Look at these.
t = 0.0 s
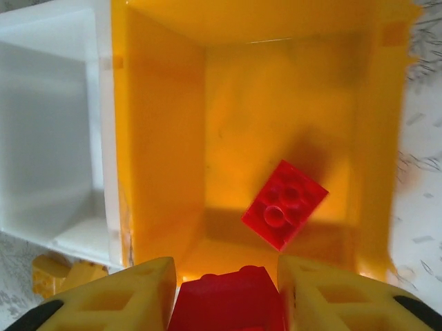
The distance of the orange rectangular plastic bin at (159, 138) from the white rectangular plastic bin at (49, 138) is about five inches.
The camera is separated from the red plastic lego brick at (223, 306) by three inches.
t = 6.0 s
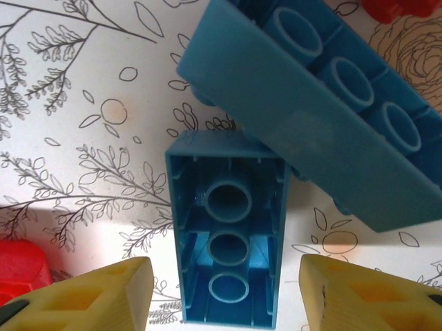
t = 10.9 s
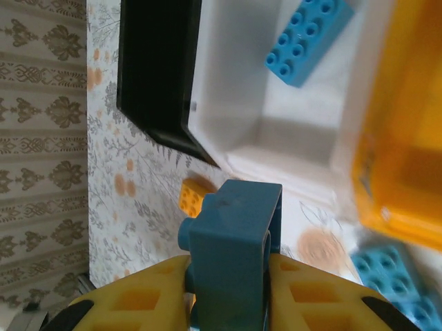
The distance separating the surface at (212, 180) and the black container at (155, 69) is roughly six inches.
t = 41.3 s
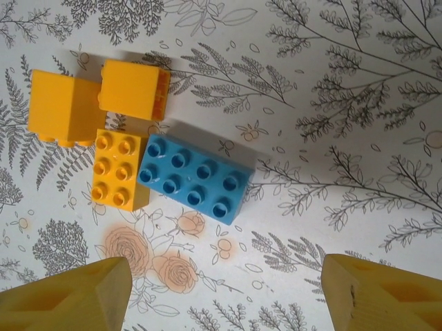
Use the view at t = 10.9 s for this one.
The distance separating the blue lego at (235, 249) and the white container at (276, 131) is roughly seven inches.
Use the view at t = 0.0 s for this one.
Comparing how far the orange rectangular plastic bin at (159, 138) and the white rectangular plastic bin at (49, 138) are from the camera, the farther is the white rectangular plastic bin.
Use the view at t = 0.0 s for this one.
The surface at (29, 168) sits eight inches from the camera.
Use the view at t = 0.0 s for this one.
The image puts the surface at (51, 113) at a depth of nine inches.
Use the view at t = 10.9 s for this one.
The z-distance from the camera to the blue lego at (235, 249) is three inches.
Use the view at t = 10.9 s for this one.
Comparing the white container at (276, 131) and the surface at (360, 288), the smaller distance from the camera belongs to the surface at (360, 288).
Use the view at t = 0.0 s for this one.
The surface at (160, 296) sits three inches from the camera.
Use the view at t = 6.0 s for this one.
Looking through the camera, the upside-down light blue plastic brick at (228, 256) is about three inches away.
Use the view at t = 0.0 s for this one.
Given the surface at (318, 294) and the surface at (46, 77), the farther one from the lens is the surface at (46, 77).
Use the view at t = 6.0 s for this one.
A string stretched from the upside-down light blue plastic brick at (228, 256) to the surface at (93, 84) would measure three inches.
